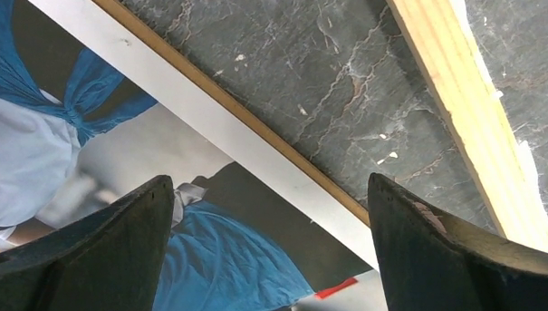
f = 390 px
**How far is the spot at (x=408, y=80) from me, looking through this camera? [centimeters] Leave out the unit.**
14.7

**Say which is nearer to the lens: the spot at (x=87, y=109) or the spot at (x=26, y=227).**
spot at (x=87, y=109)

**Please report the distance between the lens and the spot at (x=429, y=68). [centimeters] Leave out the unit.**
13.8

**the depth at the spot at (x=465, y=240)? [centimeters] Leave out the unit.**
8.4

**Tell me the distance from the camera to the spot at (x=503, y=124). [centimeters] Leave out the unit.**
15.1

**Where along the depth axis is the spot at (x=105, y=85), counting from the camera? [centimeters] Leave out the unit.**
15.3

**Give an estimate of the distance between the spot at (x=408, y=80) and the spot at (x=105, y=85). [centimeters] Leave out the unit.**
11.8

